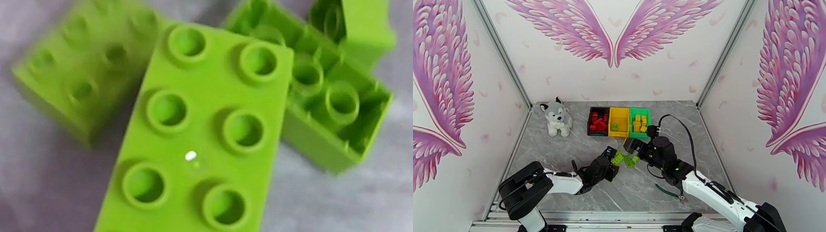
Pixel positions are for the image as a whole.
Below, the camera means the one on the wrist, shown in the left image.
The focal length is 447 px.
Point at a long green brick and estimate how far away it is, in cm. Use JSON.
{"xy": [193, 165], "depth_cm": 8.6}
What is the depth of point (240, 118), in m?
0.089
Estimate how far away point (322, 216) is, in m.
0.141
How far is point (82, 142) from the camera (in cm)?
14.2
